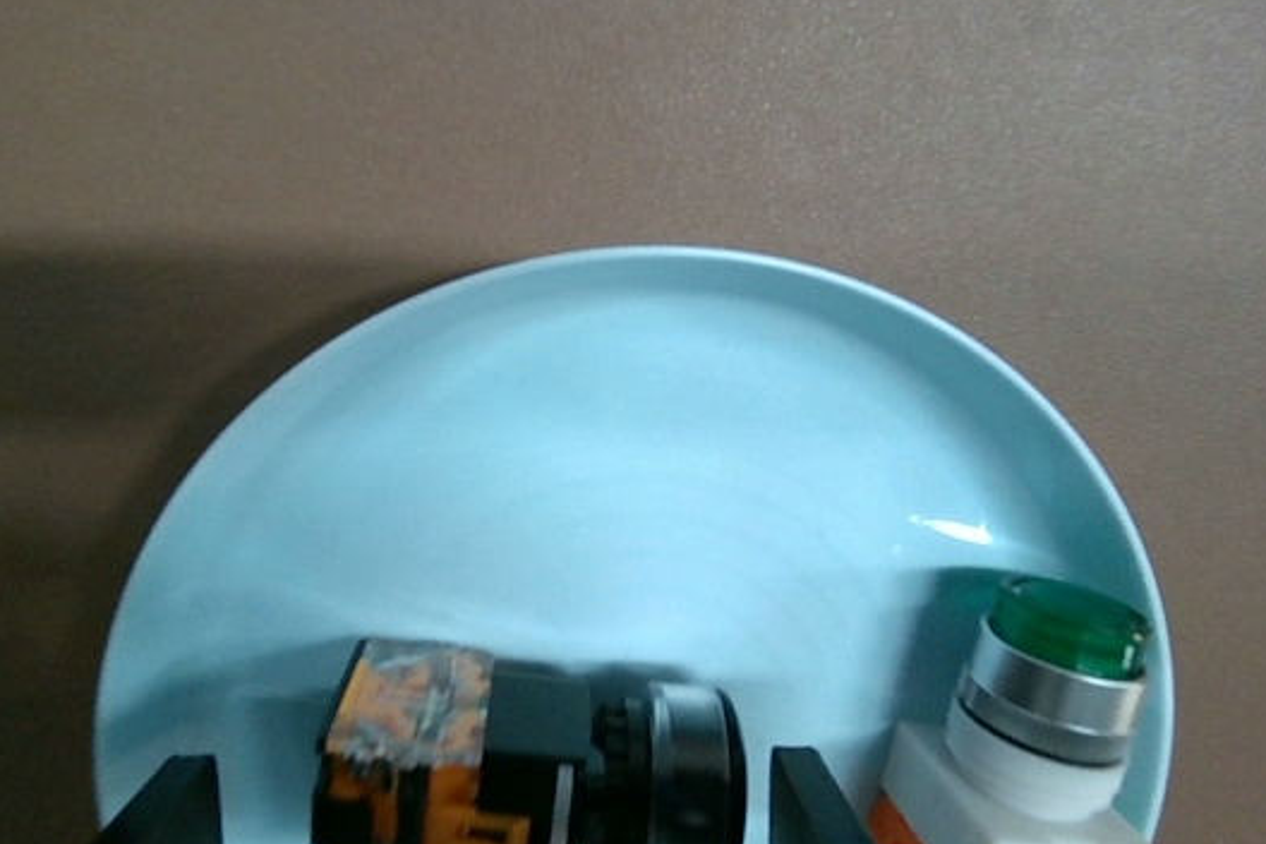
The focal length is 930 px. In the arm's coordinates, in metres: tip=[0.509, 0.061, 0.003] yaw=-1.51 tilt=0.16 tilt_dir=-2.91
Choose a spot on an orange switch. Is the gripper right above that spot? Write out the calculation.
Orange switch: pixel (528, 790)
Where the gripper would land: (501, 771)
Offset right in the picture ~ 0.005 m
Offset up in the picture ~ 0.012 m (measured parallel to the ground, though from here the point appears below the landing spot)
Picture right, in the arm's axes = (cos(yaw), sin(yaw)) = (cos(-1.51), sin(-1.51)) = (0.061, -0.998)
Picture up, in the arm's axes = (-sin(yaw), cos(yaw)) = (0.998, 0.061)
Move = offset right * picture right + offset up * picture up = 0.005 * (0.061, -0.998) + 0.012 * (0.998, 0.061) = (0.012, -0.004) m
Target = tip + move = (0.509, 0.061) + (0.012, -0.004) = (0.521, 0.057) m
Distance to move = sqrt(0.012**2 + (-0.004)**2) = 0.013 m
Lined up (within 0.02 m)? 0.013 < 0.02, so yes
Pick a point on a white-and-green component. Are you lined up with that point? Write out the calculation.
White-and-green component: pixel (1032, 734)
Where the gripper would land: (501, 771)
Offset right in the picture ~ 0.086 m
Offset up in the picture ~ 0.013 m
Picture right, in the arm's axes = (cos(yaw), sin(yaw)) = (cos(-1.51), sin(-1.51)) = (0.061, -0.998)
Picture up, in the arm's axes = (-sin(yaw), cos(yaw)) = (0.998, 0.061)
Move = offset right * picture right + offset up * picture up = 0.086 * (0.061, -0.998) + 0.013 * (0.998, 0.061) = (0.018, -0.085) m
Target = tip + move = (0.509, 0.061) + (0.018, -0.085) = (0.527, -0.024) m
Distance to move = sqrt(0.018**2 + (-0.085)**2) = 0.087 m
Lined up (within 0.02 m)? 0.087 >= 0.02, so no
